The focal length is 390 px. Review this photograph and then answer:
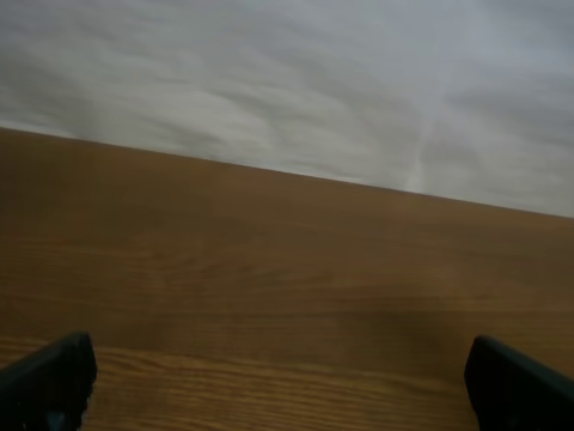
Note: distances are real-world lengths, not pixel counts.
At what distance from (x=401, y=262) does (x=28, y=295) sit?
39.2 centimetres

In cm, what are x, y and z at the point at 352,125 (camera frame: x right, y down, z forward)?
(10.3, -14.3, 61.8)

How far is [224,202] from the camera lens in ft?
1.713

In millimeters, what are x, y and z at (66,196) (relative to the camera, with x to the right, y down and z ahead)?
(-268, -22, 461)

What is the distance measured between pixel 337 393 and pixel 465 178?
0.501 metres

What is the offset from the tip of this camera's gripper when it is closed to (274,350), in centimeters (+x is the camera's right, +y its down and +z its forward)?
(-0.8, 7.6, 22.5)

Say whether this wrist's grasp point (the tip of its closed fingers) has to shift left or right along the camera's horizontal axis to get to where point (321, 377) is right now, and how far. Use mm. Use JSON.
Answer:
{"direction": "right", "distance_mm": 29}

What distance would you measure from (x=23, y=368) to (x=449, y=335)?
0.377 m

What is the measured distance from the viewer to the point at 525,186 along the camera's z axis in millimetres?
682

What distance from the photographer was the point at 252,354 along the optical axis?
0.313 m

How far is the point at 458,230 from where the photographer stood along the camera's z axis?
58.5 centimetres

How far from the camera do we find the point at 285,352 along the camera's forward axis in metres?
0.322

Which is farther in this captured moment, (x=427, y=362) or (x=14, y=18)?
(x=14, y=18)

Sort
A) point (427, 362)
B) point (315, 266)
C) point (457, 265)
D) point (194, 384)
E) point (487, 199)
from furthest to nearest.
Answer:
point (487, 199), point (457, 265), point (315, 266), point (427, 362), point (194, 384)

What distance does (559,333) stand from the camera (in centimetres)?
41.4

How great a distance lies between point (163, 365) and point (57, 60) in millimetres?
492

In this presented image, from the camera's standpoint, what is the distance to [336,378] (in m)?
0.309

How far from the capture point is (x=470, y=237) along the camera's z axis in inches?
22.40

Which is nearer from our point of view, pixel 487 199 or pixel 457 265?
pixel 457 265

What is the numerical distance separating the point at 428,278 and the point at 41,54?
61.0 centimetres

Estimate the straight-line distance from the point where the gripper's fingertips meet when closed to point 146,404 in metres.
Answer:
0.210

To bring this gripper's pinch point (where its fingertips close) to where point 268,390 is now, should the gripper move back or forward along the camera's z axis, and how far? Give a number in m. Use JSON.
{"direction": "forward", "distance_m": 0.191}

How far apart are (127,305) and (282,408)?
0.159 metres

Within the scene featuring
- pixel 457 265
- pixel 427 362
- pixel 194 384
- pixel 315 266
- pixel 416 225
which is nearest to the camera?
pixel 194 384

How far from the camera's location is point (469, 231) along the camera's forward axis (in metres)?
0.588

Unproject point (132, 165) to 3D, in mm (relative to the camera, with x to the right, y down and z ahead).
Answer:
(-230, -74, 569)

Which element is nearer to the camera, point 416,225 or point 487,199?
point 416,225
